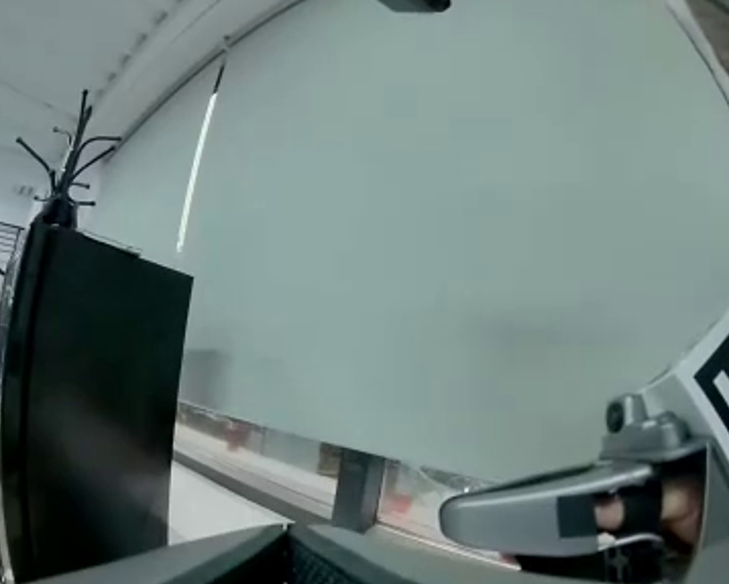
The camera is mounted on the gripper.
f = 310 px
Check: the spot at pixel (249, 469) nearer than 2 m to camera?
Yes

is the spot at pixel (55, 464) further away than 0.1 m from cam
Yes

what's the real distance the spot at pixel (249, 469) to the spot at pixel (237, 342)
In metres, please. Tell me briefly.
About 0.496 m apart.

